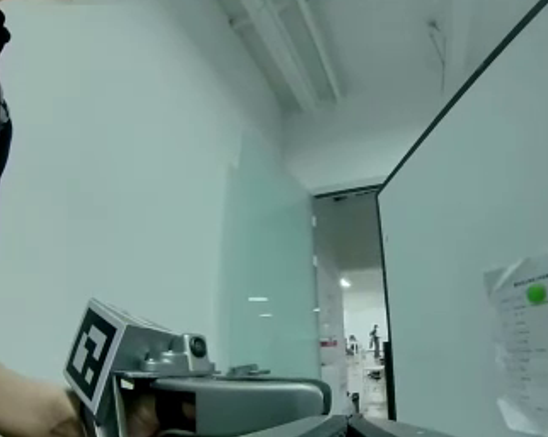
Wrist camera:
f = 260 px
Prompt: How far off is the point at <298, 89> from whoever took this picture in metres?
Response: 2.49 m

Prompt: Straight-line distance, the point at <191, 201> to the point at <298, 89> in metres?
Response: 1.70 m

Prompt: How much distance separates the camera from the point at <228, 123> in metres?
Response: 1.89 m

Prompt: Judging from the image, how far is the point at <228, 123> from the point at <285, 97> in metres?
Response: 1.12 m

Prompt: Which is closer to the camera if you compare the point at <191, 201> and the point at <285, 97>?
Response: the point at <191, 201>

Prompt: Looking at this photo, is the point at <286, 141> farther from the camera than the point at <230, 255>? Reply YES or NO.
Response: YES

